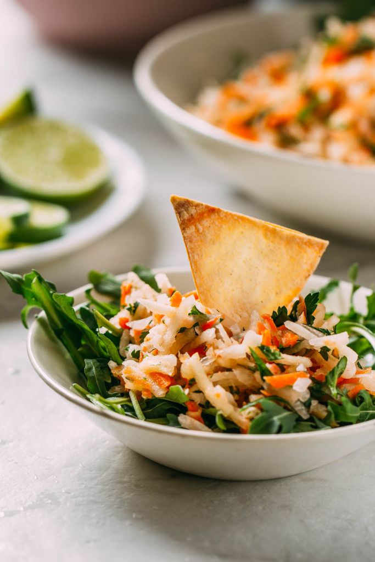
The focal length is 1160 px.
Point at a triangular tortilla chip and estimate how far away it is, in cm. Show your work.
Location: (244, 259)
Edges: (181, 231), (303, 285)
Size in pixels = sqrt((303 - 181)**2 + (285 - 231)**2) = 133 px
Actual size ~ 6.0 cm
Distance from the camera = focal length * actual size / size in pixels = 1160 * 6.0 / 133 = 52.3 cm
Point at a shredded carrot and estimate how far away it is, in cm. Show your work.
Location: (285, 379)
Edges: (266, 381), (308, 375)
Size in pixels = sqrt((308 - 266)**2 + (381 - 375)**2) = 42 px
Actual size ~ 1.7 cm
Distance from the camera = focal length * actual size / size in pixels = 1160 * 1.7 / 42 = 47.0 cm
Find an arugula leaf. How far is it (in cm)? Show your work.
Location: (273, 419)
Edges: (251, 421), (297, 417)
Size in pixels = sqrt((297 - 251)**2 + (421 - 417)**2) = 46 px
Actual size ~ 1.8 cm
Distance from the camera = focal length * actual size / size in pixels = 1160 * 1.8 / 46 = 45.4 cm
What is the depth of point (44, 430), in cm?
54.9
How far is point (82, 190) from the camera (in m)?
0.776
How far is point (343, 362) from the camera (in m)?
0.480
